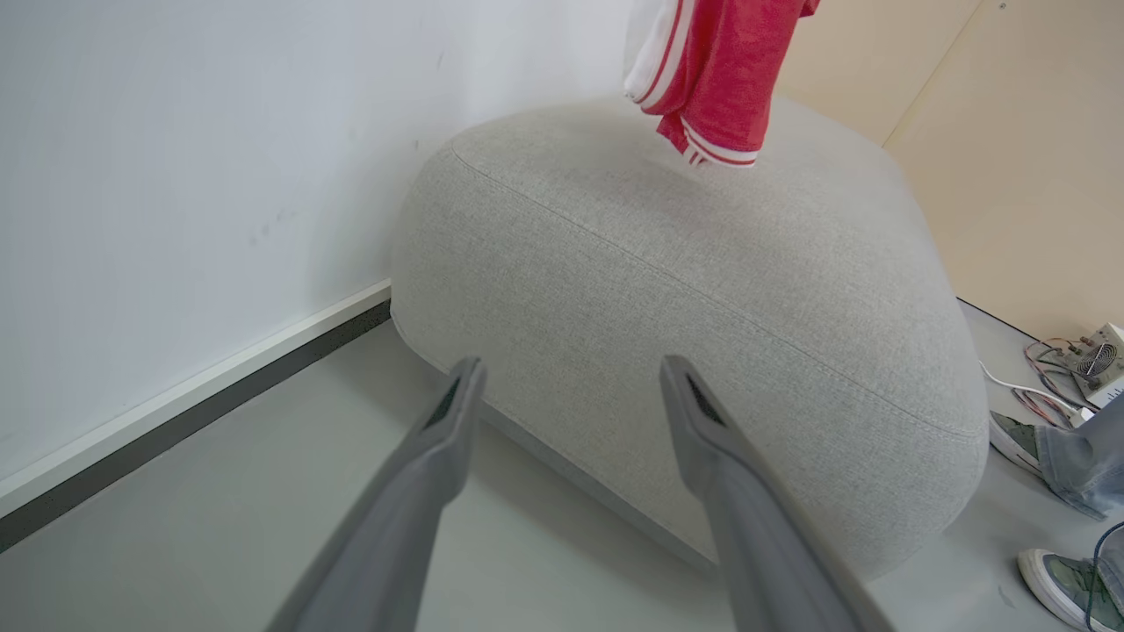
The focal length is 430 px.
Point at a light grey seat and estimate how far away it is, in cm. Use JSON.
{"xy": [703, 308], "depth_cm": 32.3}
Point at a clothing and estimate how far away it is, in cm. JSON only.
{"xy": [712, 78], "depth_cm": 29.6}
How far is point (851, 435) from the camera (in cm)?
29.9
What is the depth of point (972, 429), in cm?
30.3
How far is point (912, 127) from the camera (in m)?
1.096
